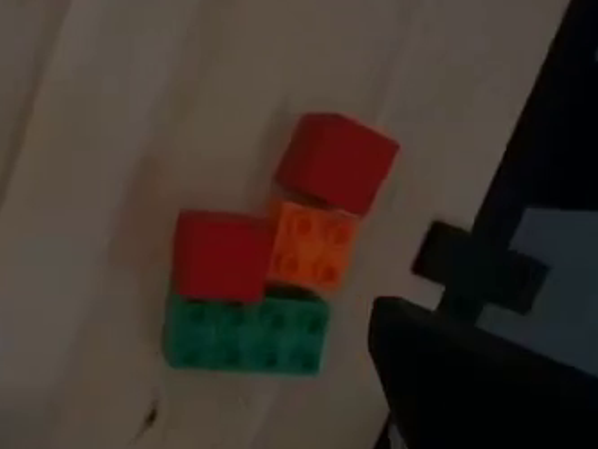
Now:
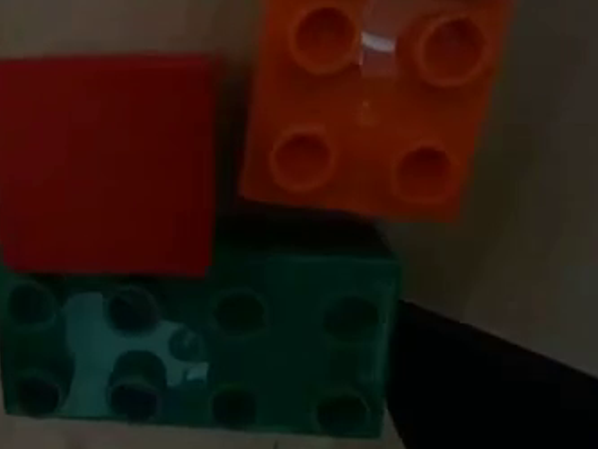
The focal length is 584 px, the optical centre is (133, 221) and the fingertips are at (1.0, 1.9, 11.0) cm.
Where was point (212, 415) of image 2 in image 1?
[263, 364]
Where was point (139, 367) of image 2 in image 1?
[238, 344]
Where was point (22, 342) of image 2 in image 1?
[194, 333]
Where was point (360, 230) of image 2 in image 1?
[299, 293]
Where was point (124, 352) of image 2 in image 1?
[234, 338]
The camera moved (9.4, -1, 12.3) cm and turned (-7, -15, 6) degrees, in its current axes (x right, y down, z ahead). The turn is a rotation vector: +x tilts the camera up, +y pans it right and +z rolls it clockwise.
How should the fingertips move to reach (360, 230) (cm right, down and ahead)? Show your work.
In image 1: (299, 293)
Lens distortion: small
Without the rotation = (299, 293) rotated by (7, 15, -6) degrees = (484, 197)
Disparity in x = 484 - 360 = 124 px
Pixels from centre = 484 - 133 = 351 px
Depth = (focal length × move right - pixels from centre × move ahead) / disparity = (584 × 9.4 - 351 × 12.3) / 124 = (5489.6 - 4317.3) / 124 = 1172.3 / 124 = 9.5 cm
Right of the camera = (x - centre x) × depth / focal length = (360 - 133) × 9.5 / 584 = 3.7 cm
Down from the camera = (y - centre y) × depth / focal length = (230 - 221) × 9.5 / 584 = 0.1 cm
Offset = (right, down, depth) - fingertips = (3.7, 0.1, 9.5) - (1.0, 1.9, 11.0) = (2.7, -1.8, -1.5) cm
Would closing now pinch that exact spot? no
